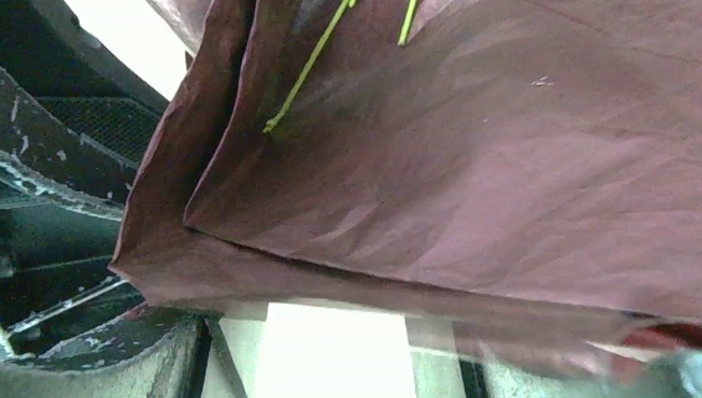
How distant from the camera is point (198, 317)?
0.289 ft

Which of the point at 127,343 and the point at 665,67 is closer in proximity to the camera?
the point at 127,343

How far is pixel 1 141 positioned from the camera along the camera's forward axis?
8.6 cm

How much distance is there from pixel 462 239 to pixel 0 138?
94 millimetres

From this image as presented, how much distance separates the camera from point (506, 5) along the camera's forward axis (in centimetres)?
14.8

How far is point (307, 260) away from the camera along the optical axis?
124 millimetres

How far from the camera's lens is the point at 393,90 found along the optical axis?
155 mm

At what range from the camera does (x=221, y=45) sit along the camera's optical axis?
5.30 inches

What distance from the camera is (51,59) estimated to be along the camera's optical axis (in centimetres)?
11.7

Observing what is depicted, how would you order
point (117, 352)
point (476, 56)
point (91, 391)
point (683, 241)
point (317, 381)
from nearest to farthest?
point (91, 391) → point (117, 352) → point (683, 241) → point (476, 56) → point (317, 381)

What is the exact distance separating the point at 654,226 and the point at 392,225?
0.198 ft

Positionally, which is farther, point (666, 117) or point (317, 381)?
point (317, 381)

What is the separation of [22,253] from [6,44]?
0.046 metres

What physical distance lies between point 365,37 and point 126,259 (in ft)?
0.321

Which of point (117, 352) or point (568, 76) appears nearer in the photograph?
point (117, 352)

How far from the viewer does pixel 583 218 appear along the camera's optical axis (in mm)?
126

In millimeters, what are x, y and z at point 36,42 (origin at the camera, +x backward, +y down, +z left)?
(-112, -34, 68)

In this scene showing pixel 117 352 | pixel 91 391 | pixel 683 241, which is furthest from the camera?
pixel 683 241

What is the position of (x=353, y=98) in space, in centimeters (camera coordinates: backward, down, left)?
(-15.9, -3.0, -0.1)

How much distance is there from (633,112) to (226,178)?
0.104m

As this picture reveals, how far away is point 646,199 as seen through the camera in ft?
0.414

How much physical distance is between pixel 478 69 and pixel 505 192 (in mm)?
39

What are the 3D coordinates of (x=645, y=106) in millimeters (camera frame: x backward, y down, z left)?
(-133, -23, -73)
